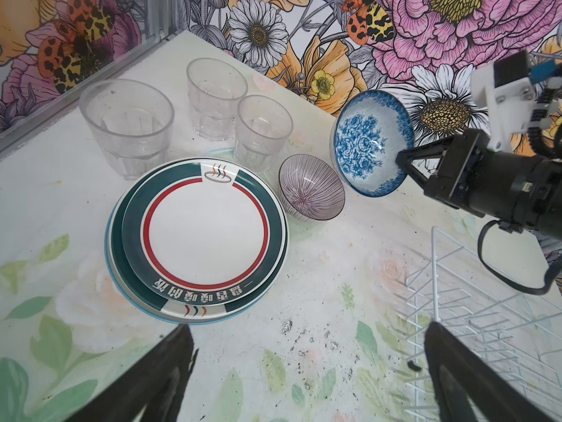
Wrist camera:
[request] Check: the blue-patterned bowl near (373, 126) lies to the left of the end effector? Reply YES or NO.
[reply] NO.
[request] remaining fingertip advance to the green-rimmed plate near (205, 233)?
[reply] 0.187m.
[request] Which direction, left or right, aligns the end effector with the green-rimmed plate near (205, 233)?
[reply] Left.
[request] How far away does the blue-patterned bowl near (373, 126) sit from the point where this was shot?
[reply] 0.313m.
[request] If I wanted my jaws lined up with the striped bowl near (310, 185), how far would I slide sideways?
[reply] 0.005m right.
